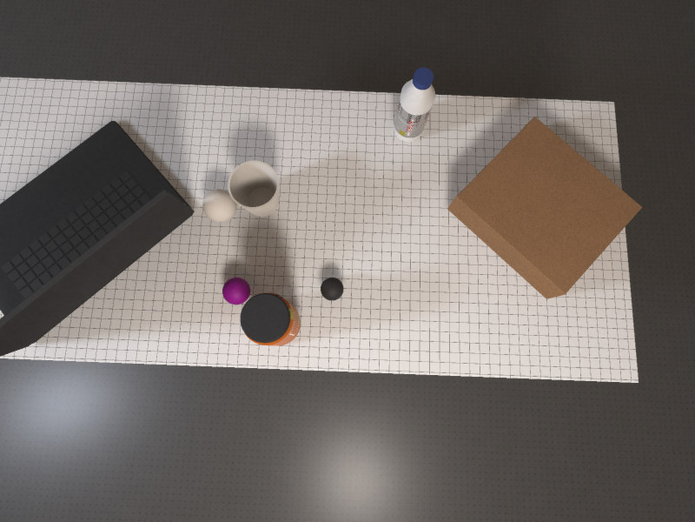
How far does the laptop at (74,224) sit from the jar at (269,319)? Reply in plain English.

Just about 424mm.

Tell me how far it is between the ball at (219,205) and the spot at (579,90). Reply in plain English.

1558mm

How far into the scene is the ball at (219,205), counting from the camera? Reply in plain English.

743mm or so.

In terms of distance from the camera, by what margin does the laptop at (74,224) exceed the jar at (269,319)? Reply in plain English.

Approximately 155mm.

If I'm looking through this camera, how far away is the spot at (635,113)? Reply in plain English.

Roughly 1685mm from the viewpoint.

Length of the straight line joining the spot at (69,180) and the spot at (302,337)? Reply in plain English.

They're about 500mm apart.

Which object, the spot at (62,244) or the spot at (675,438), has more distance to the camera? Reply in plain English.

Farther: the spot at (675,438)

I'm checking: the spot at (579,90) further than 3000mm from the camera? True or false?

false

